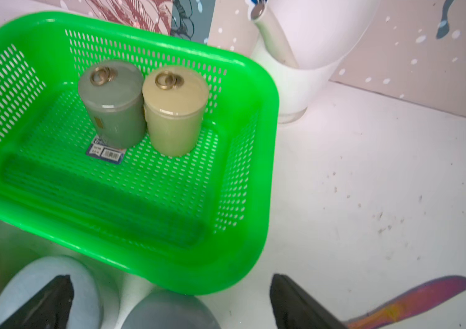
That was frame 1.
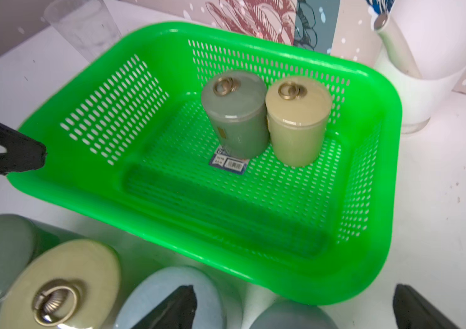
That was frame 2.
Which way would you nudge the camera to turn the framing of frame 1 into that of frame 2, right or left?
left
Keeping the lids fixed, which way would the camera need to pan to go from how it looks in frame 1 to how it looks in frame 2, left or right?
left
